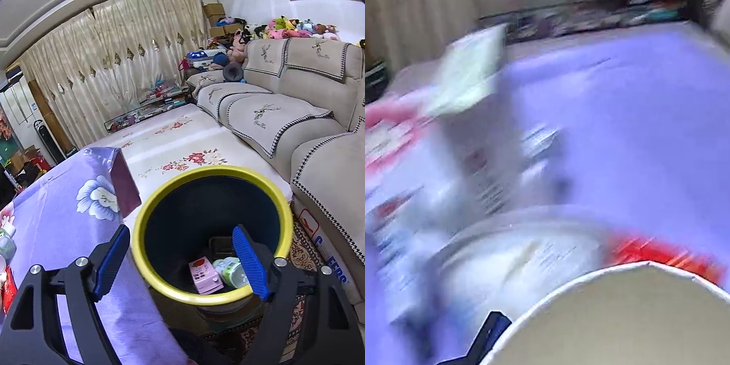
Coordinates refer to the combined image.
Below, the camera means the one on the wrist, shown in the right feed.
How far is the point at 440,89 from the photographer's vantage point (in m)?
0.218

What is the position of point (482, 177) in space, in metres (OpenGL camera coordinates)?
(-0.034, 0.003, -0.219)

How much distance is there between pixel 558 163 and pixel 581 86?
14.3 cm

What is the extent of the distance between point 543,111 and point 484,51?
0.193m

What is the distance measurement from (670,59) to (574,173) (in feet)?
0.781

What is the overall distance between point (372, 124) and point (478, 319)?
1.186 ft

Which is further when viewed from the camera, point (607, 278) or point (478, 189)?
point (478, 189)

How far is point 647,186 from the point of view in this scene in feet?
1.042

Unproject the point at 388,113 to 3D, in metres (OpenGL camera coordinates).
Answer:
(-0.187, 0.082, -0.470)

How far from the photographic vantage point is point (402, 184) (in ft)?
1.107

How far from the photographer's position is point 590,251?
184 mm

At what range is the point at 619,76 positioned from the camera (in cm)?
47.2

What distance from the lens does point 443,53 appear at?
2797 millimetres

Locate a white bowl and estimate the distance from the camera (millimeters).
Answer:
[519, 253], 175 millimeters

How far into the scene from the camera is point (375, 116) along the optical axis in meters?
0.467

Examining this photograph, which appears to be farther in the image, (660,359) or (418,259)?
(418,259)

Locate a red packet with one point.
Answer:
[665, 257]

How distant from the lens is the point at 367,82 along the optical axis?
97.57 inches

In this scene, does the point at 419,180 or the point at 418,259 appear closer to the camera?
the point at 418,259
